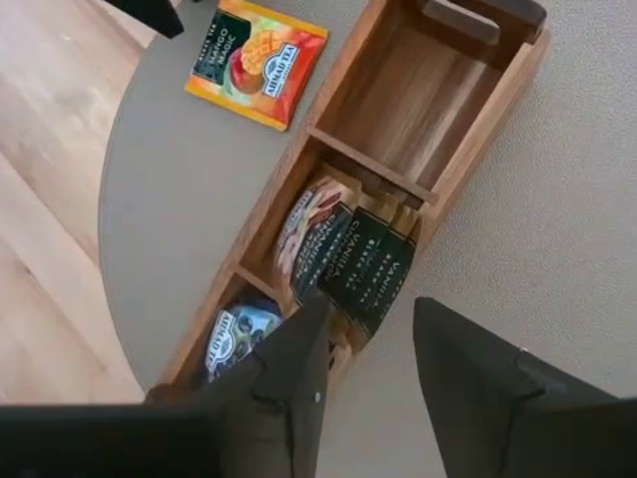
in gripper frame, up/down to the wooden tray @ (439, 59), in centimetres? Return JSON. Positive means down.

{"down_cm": -6.7}

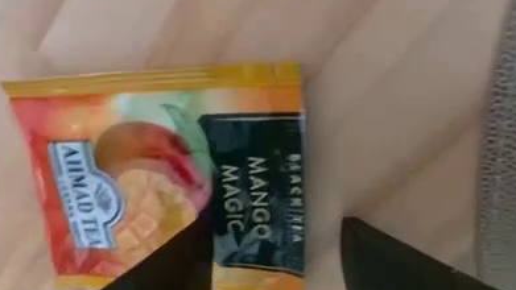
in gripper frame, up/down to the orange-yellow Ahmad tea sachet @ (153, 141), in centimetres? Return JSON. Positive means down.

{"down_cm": -2.7}

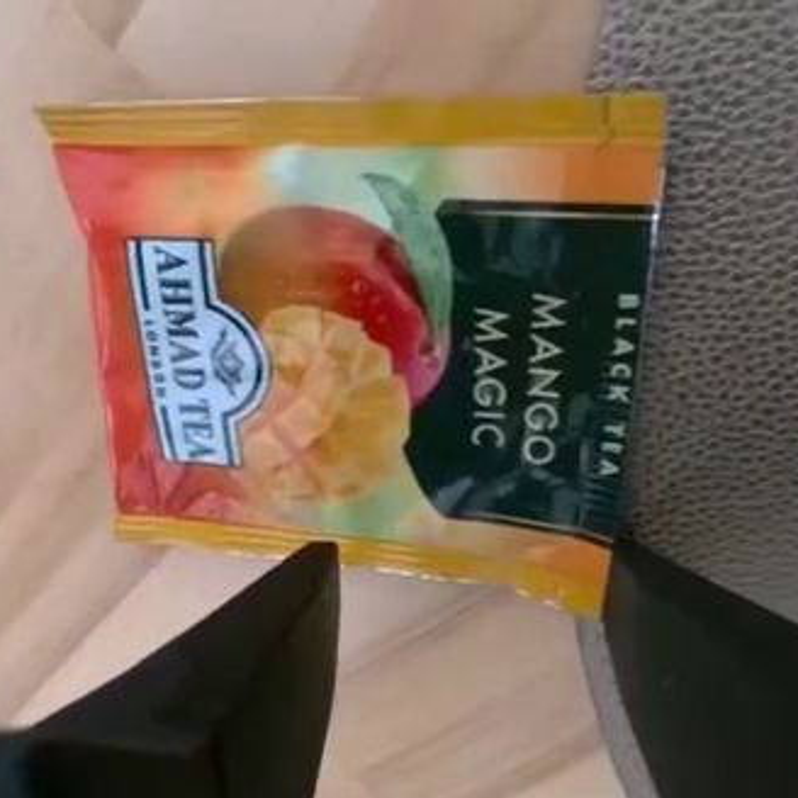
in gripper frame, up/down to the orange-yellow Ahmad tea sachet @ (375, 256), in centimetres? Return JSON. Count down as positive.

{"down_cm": -4.4}

